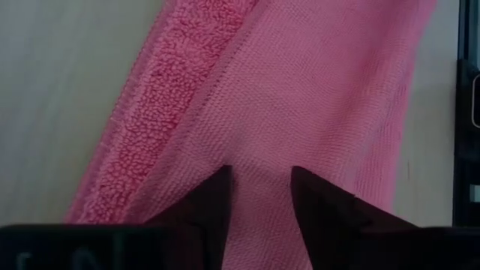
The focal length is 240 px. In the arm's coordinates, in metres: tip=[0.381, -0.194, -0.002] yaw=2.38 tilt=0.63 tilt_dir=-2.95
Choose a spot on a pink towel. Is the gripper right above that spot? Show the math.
Pink towel: at (298, 102)
Spot straight below the gripper: (264, 179)
Offset right in the picture ≈ 0.016 m
Offset up in the picture ≈ 0.036 m
Picture right, in the arm's axes = (cos(yaw), sin(yaw)) = (cos(2.38), sin(2.38)) = (-0.724, 0.690)
Picture up, in the arm's axes = (-sin(yaw), cos(yaw)) = (-0.690, -0.724)
Move = offset right × picture right + offset up × picture up = 0.016 × (-0.724, 0.690) + 0.036 × (-0.690, -0.724) = (-0.036, -0.015) m
New position = tip + move = (0.381, -0.194) + (-0.036, -0.015) = (0.345, -0.209) m
Distance to move = √((-0.036)² + (-0.015)²) = 0.039 m
Lined up (within 0.02 m)? 0.039 ≥ 0.02, so no
